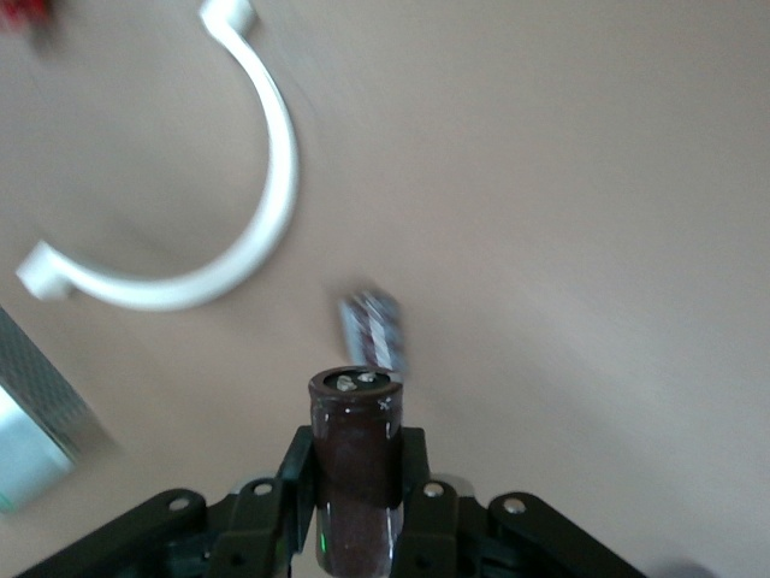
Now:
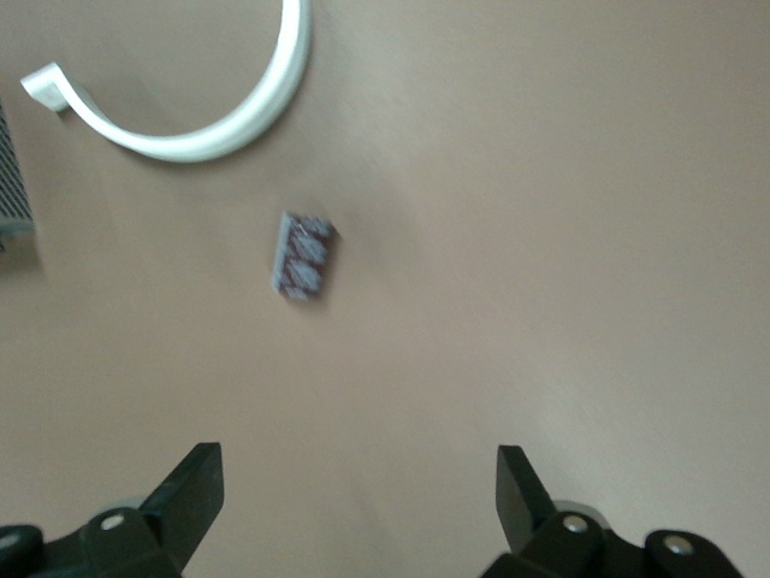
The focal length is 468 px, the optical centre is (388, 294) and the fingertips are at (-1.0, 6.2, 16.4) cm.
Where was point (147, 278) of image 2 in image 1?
[226, 413]
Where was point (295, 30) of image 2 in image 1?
[288, 144]
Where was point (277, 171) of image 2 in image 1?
[310, 260]
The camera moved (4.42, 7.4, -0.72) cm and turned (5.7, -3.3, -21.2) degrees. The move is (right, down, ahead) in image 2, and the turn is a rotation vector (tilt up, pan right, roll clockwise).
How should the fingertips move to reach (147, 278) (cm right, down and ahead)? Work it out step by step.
In image 1: (226, 413)
Lens distortion: small
Corrected for the turn = (226, 413) rotated by (-5.7, 3.3, 21.2) degrees = (211, 397)
Disparity in y = 397 - 278 = 119 px
Pixels from centre = 397 - 294 = 103 px
Depth = (focal length · move down - pixels from centre · move ahead) / disparity = (468 · 7.4 - 103 · (-0.72)) / 119 = (3463.2 - (-74.16)) / 119 = 3537.36 / 119 = 29.7 cm
Right of the camera ≈ -15.5 cm
Down from the camera ≈ -1.0 cm
Offset = (right, down, depth) - fingertips = (-15.5, -1.0, 29.7) - (-1.0, 6.2, 16.4) = (-14.5, -7.2, 13.3) cm
Between the fingers? no
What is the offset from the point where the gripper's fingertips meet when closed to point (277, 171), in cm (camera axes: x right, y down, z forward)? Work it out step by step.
In image 1: (310, 260)
Lens distortion: small
Corrected for the turn = (310, 260) rotated by (-5.7, 3.3, 21.2) degrees = (346, 285)
Disparity in y = 285 - 171 = 114 px
Pixels from centre = 285 - 294 = -9 px
Depth = (focal length · move down - pixels from centre · move ahead) / disparity = (468 · 7.4 - (-9) · (-0.72)) / 114 = (3463.2 - 6.48) / 114 = 3456.72 / 114 = 30.3 cm
Right of the camera = (x - centre x) · depth / focal length = (277 - 388) · 30.3 / 468 = -7.2 cm
Down from the camera = (y - centre y) · depth / focal length = (171 - 294) · 30.3 / 468 = -8.0 cm
Offset = (right, down, depth) - fingertips = (-7.2, -8.0, 30.3) - (-1.0, 6.2, 16.4) = (-6.2, -14.2, 13.9) cm
Between the fingers? no
